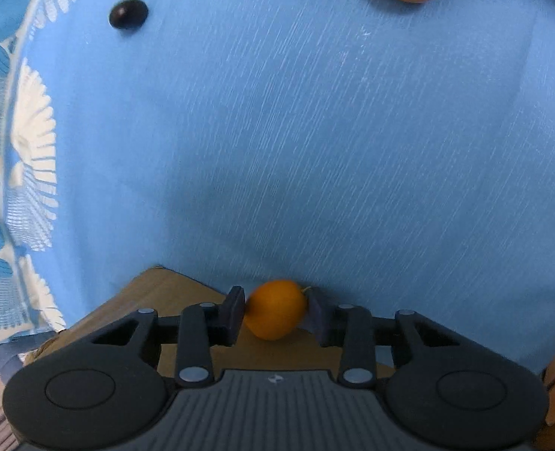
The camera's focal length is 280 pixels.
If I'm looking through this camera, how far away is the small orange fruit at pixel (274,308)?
From where the picture was taken, the small orange fruit at pixel (274,308) is about 12.4 centimetres away.
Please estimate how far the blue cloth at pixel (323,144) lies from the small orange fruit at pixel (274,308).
Between the blue cloth at pixel (323,144) and the small orange fruit at pixel (274,308), the distance is 7.6 centimetres.
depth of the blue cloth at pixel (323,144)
The distance from the camera to the blue cloth at pixel (323,144) is 11.4 centimetres.
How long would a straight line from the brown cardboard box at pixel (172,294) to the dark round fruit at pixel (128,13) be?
Between the brown cardboard box at pixel (172,294) and the dark round fruit at pixel (128,13), the distance is 17.0 centimetres.
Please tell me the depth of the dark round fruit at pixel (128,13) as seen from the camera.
From the lens, the dark round fruit at pixel (128,13) is about 10.7 centimetres away.
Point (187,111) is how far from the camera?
The range from the camera to point (187,111) is 12.9 centimetres.
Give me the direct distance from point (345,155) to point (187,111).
The estimated distance from point (187,111) to point (345,155) is 8.2 centimetres.
